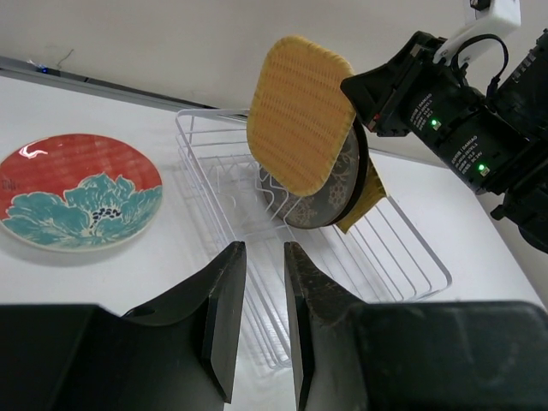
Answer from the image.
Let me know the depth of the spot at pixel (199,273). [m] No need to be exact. About 0.10 m from the camera.
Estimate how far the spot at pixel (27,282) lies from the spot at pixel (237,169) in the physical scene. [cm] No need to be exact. approx 37 cm
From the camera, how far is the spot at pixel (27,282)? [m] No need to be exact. Somewhere near 0.39 m.
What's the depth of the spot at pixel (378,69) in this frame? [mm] Somewhere near 343 mm.
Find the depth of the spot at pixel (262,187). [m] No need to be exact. Roughly 0.61 m.
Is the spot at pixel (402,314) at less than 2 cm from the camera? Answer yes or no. no
